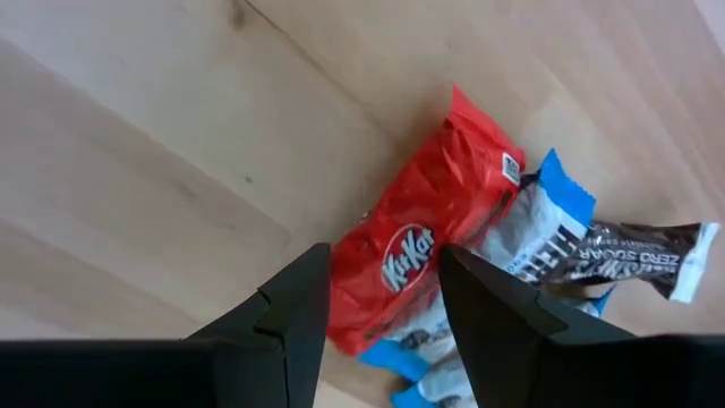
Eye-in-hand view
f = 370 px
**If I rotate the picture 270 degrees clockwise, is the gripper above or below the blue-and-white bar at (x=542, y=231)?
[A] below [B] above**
A

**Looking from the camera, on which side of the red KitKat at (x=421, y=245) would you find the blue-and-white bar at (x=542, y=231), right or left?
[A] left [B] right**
B

